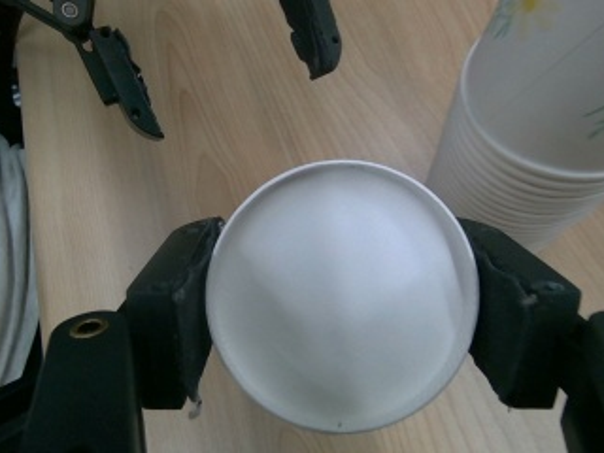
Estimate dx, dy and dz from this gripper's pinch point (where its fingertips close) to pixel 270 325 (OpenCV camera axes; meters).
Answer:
(-0.014, 0.013, -0.031)

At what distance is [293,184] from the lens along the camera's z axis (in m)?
0.078

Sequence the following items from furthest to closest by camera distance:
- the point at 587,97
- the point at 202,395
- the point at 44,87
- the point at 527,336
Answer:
the point at 44,87 > the point at 202,395 > the point at 587,97 > the point at 527,336

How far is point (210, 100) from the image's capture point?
29.3cm

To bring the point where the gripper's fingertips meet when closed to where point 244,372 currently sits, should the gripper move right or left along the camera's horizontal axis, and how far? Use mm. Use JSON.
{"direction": "left", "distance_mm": 19}

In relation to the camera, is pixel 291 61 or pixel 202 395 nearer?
pixel 202 395

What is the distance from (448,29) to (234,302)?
0.907 feet

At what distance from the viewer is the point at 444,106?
0.262 m

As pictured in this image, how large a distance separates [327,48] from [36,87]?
0.899 feet

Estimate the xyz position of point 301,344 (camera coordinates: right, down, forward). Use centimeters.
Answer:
(0.0, 2.3, 8.1)

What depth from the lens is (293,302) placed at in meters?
0.082

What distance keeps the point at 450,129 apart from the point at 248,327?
12.6cm

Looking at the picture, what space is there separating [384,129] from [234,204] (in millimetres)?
107

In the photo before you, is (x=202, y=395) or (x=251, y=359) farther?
(x=202, y=395)

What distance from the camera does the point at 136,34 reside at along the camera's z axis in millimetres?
327

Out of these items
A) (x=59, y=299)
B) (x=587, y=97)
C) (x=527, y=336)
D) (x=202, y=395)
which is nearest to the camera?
(x=527, y=336)

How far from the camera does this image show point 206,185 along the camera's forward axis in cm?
26.8

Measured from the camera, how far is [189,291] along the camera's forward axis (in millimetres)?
73

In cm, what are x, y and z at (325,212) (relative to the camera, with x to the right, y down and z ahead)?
(0.4, -0.3, 7.8)

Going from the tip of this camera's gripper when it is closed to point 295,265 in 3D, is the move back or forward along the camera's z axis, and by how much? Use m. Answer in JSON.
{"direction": "back", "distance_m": 0.031}

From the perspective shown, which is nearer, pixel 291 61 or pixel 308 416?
pixel 308 416

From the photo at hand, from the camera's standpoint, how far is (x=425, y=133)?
257 millimetres

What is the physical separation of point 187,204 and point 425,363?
215 millimetres

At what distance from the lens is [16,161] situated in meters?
0.326

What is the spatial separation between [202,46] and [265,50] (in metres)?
0.051

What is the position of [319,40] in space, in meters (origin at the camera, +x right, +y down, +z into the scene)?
(0.007, -0.076, 0.168)

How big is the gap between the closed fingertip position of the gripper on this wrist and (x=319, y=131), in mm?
172
